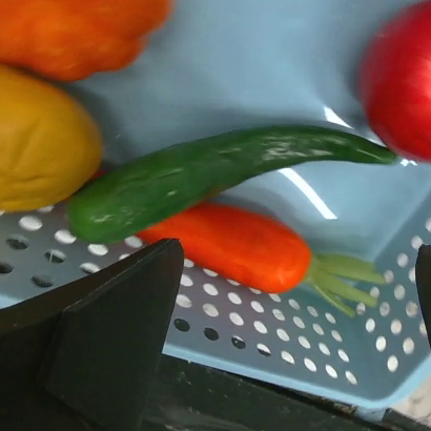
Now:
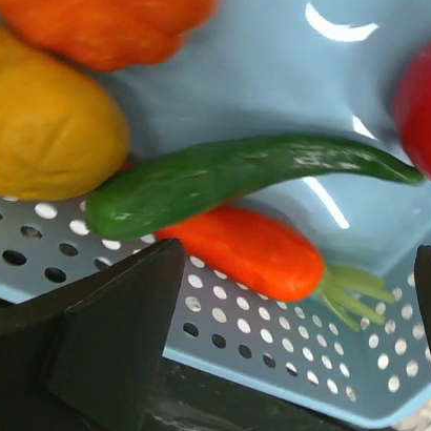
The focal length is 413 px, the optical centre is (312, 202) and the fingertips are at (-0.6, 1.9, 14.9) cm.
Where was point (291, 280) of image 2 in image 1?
[279, 270]
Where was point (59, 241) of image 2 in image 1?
[45, 250]
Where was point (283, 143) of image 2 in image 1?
[255, 136]
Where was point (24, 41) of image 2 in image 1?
out of view
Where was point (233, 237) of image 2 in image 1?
[217, 233]
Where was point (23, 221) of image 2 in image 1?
[8, 234]
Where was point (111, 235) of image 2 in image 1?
[94, 239]
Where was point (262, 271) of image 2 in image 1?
[249, 265]
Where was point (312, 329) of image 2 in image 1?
[308, 319]
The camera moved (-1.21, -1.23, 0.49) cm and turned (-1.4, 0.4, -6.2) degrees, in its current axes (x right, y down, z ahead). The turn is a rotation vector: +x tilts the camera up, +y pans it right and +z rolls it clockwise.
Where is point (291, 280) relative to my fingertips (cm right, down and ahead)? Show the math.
Match in image 1: (279, 270)
Lens distortion: small
Corrected for the turn = (279, 270) rotated by (1.4, -0.4, 6.2) degrees = (270, 256)
Parallax in y = 256 - 280 = -24 px
Pixels from centre = 256 - 202 = 54 px
Depth = (focal length * move down - pixels from centre * move ahead) / parallax = (413 * (-1.23) - 54 * 0.49) / (-24) = (-507.99 - 26.46) / (-24) = -534.45 / (-24) = 22.3 cm
Right of the camera = (x - centre x) * depth / focal length = (291 - 312) * 22.3 / 413 = -1.1 cm
Down from the camera = (y - centre y) * depth / focal length = (280 - 202) * 22.3 / 413 = 4.2 cm
Offset = (right, down, depth) - fingertips = (-1.1, 4.2, 22.3) - (-0.6, 1.9, 14.9) = (-0.5, 2.3, 7.4) cm
Would closing now pinch that exact spot? no
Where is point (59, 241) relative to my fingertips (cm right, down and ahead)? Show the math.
Match in image 1: (45, 250)
Lens distortion: small
Corrected for the turn = (45, 250) rotated by (1.4, -0.4, 6.2) degrees = (38, 211)
Parallax in y = 211 - 241 = -30 px
Pixels from centre = 211 - 202 = 9 px
Depth = (focal length * move down - pixels from centre * move ahead) / parallax = (413 * (-1.23) - 9 * 0.49) / (-30) = (-507.99 - 4.41) / (-30) = -512.4 / (-30) = 17.1 cm
Right of the camera = (x - centre x) * depth / focal length = (59 - 312) * 17.1 / 413 = -10.5 cm
Down from the camera = (y - centre y) * depth / focal length = (241 - 202) * 17.1 / 413 = 1.6 cm
Offset = (right, down, depth) - fingertips = (-10.5, 1.6, 17.1) - (-0.6, 1.9, 14.9) = (-9.9, -0.3, 2.2) cm
Would closing now pinch that exact spot? no
